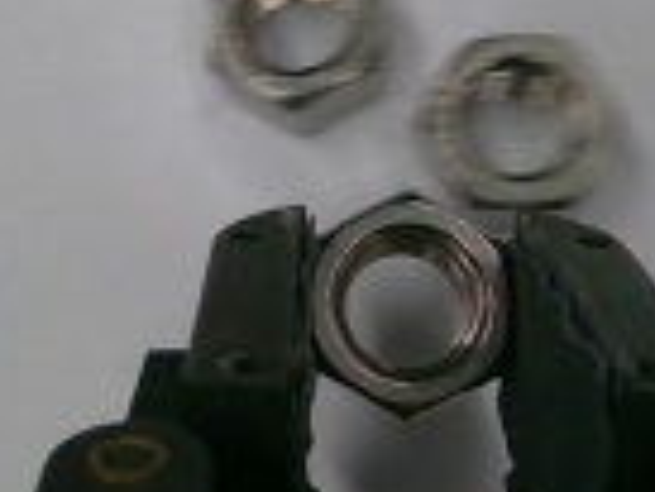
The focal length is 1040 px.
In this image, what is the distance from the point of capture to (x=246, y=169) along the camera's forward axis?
13.4cm

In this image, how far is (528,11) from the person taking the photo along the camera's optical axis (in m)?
0.135

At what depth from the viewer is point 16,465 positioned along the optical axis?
0.423ft

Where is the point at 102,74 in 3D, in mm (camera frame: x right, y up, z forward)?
(-30, 23, 138)

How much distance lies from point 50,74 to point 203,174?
26 millimetres

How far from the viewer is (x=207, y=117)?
13.6 centimetres

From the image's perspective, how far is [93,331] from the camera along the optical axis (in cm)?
13.1

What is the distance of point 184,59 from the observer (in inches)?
5.41

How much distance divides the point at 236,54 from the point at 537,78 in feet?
0.125

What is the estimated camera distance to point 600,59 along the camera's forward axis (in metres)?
0.133

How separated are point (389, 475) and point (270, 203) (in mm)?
37

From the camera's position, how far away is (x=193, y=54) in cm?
13.7

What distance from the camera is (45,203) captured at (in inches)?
5.33

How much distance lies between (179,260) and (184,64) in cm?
2.6

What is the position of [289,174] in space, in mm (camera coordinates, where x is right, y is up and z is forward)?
(-5, 9, 133)

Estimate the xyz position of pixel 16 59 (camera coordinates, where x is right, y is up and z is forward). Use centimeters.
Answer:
(-4.2, 2.5, 14.0)
